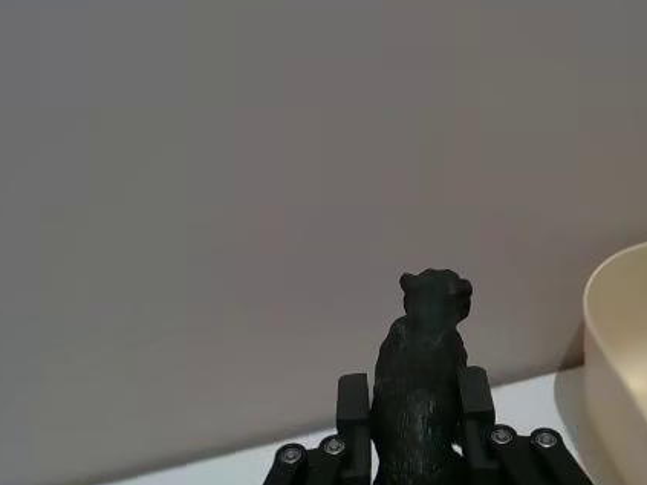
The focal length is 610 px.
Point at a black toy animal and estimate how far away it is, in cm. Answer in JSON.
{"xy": [421, 393], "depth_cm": 16.0}
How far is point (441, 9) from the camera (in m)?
0.221
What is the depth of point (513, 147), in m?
0.262
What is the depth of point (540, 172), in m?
0.273
